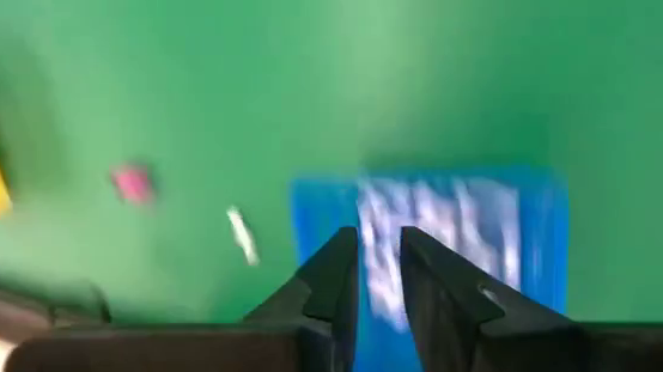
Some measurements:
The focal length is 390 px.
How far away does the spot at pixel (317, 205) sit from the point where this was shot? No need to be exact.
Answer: ~9 inches
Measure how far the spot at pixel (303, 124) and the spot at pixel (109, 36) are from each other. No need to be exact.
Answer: ~5 inches
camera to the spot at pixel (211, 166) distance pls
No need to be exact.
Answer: ~9 inches
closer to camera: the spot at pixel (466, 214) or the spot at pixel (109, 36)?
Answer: the spot at pixel (466, 214)
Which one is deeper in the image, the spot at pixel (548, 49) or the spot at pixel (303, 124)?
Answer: the spot at pixel (303, 124)
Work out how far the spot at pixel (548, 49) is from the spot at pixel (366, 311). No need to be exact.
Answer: ~6 inches
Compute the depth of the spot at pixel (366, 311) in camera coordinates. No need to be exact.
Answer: ~8 inches
